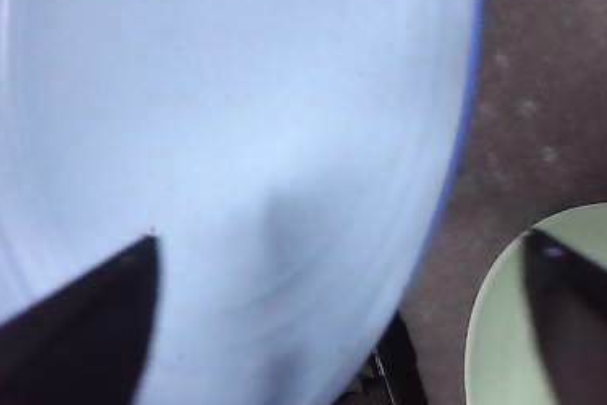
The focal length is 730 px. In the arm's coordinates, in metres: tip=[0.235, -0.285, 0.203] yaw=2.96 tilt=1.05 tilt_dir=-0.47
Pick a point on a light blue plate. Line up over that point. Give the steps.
Light blue plate: pixel (201, 5)
Where the gripper would land: (350, 254)
Gap right in the image ~ -0.056 m
Gap up in the image ~ 0.047 m
Image right, in the arm's axes = (cos(yaw), sin(yaw)) = (cos(2.96), sin(2.96)) = (-0.984, 0.181)
Image up, in the arm's axes = (-sin(yaw), cos(yaw)) = (-0.181, -0.984)
Move = gap right * image right + gap up * image up = -0.056 * (-0.984, 0.181) + 0.047 * (-0.181, -0.984) = (0.047, -0.056) m
Target = tip + move = (0.235, -0.285) + (0.047, -0.056) = (0.282, -0.341) m
Distance to move = sqrt(0.047**2 + (-0.056)**2) = 0.073 m
Lined up already (within 0.02 m)? 0.073 >= 0.02, so no
